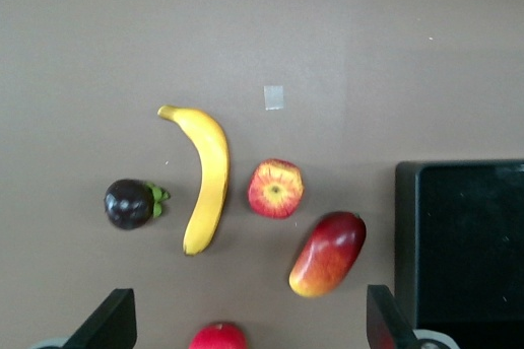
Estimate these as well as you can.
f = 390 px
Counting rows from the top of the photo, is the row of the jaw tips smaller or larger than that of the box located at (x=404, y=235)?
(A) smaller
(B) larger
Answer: B
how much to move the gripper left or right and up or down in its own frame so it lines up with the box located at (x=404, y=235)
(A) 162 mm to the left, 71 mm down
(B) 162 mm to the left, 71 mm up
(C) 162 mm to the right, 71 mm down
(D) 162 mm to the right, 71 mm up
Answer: C
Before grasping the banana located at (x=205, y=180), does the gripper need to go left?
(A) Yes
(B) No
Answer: A
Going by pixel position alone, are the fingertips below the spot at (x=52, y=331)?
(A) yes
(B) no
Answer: B
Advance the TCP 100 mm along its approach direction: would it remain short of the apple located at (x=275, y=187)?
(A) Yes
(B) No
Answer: A
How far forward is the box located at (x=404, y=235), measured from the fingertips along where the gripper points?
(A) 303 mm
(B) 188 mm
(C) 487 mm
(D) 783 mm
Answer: A
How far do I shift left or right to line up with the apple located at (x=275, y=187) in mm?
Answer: 7 mm to the right.
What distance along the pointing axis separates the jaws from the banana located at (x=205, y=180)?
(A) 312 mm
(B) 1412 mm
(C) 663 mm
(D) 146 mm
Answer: A
